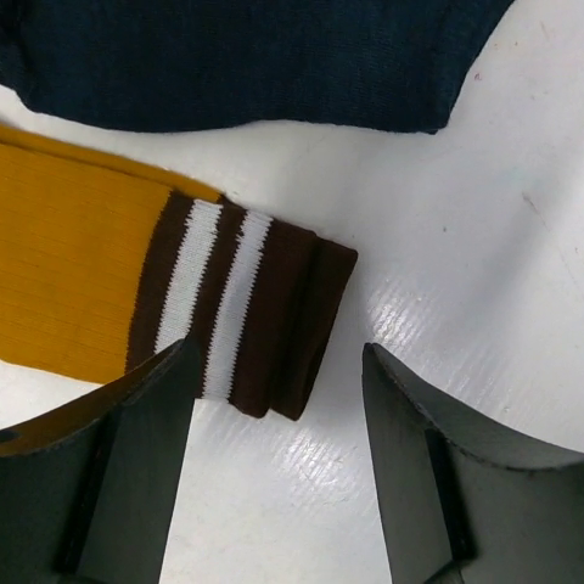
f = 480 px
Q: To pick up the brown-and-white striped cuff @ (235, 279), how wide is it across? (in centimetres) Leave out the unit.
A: 7.3
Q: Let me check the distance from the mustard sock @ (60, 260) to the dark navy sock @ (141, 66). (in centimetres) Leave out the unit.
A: 7.6
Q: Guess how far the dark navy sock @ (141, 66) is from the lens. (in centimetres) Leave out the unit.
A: 16.3
